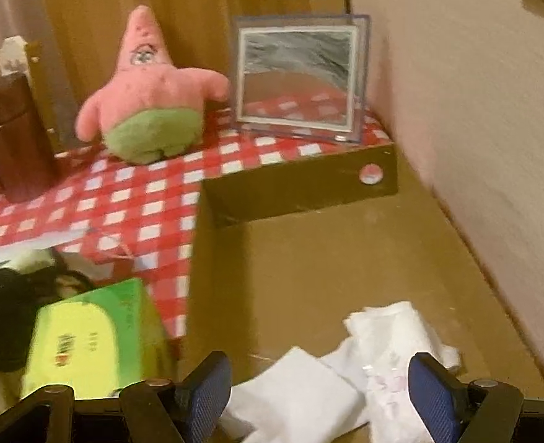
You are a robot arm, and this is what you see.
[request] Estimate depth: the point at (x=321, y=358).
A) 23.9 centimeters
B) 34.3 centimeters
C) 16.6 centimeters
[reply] B)
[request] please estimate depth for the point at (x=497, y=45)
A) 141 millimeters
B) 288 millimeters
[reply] B)
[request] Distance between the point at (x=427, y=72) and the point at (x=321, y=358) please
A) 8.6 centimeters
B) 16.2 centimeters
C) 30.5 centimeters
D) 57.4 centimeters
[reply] C)
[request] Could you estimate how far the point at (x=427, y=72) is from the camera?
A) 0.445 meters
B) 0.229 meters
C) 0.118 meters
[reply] A)
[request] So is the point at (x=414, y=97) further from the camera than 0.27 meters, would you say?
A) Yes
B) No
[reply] A)
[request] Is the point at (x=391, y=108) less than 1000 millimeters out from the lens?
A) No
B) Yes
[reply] B)
